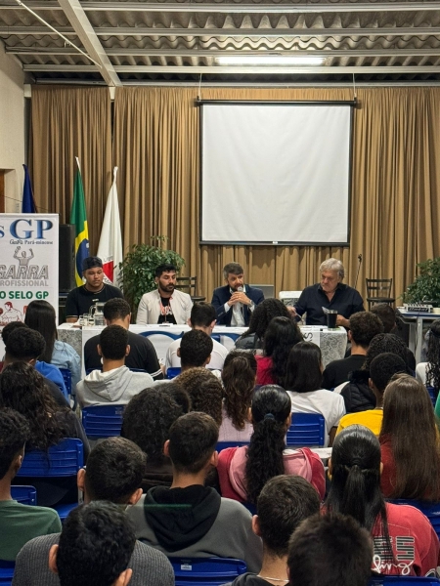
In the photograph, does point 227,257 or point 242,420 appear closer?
point 242,420

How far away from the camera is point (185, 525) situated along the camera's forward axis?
2.42 metres

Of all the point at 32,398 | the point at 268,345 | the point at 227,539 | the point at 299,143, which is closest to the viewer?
the point at 227,539

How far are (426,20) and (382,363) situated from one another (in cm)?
657

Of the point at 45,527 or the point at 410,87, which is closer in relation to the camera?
the point at 45,527

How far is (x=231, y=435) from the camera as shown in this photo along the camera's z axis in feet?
12.1

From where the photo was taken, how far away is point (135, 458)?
94.5 inches

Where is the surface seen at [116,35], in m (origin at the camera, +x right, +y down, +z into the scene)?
(-1.20, -2.99, 9.59)

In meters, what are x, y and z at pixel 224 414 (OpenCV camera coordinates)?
(0.02, 0.55, 3.70)

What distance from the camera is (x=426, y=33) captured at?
9.02 metres

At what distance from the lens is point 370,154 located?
38.4ft

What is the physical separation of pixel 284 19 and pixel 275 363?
227 inches

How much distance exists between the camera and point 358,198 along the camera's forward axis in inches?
463

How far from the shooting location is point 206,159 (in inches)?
463

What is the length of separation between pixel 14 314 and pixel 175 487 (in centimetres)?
506

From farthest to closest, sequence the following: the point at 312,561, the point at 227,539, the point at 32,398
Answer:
1. the point at 32,398
2. the point at 227,539
3. the point at 312,561

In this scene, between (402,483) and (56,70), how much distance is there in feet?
31.4

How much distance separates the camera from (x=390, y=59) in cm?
1079

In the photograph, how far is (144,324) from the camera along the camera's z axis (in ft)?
24.5

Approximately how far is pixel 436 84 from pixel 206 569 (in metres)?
10.6

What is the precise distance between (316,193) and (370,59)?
1.96m

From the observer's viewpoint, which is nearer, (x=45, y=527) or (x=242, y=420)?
(x=45, y=527)

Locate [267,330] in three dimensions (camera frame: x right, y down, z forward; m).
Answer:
(0.28, 0.22, 4.86)
